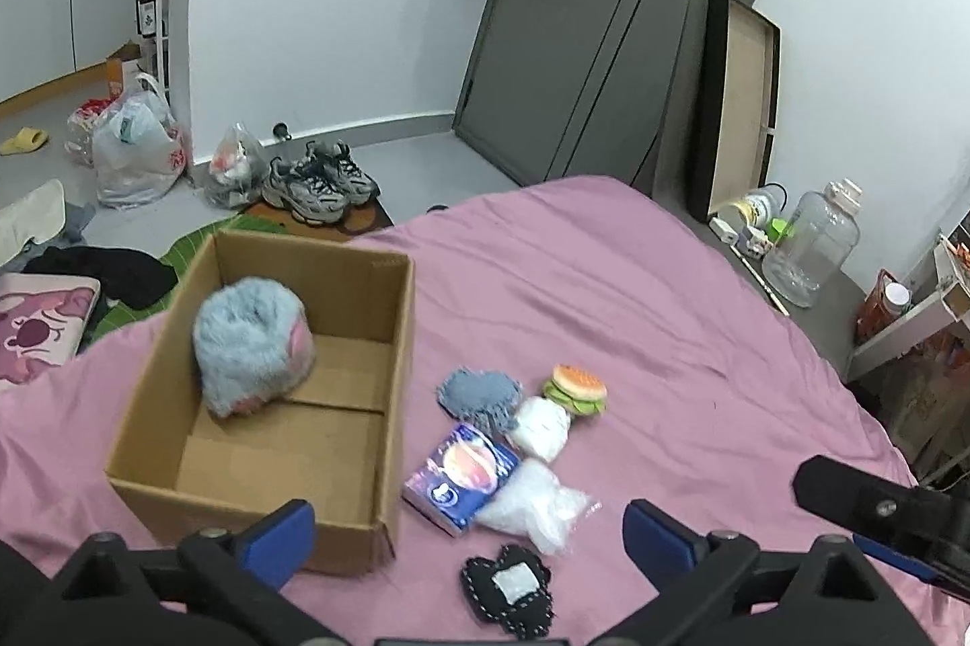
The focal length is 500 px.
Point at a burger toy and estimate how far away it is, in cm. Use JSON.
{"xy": [576, 389], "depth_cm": 37.3}
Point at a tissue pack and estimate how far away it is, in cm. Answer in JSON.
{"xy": [463, 478], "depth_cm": 33.1}
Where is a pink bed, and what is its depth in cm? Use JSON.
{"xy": [644, 314], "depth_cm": 49.0}
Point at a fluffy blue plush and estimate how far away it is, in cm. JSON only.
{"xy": [247, 344], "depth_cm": 29.6}
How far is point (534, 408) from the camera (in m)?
0.370
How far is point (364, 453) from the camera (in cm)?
33.6
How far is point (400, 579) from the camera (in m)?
0.295
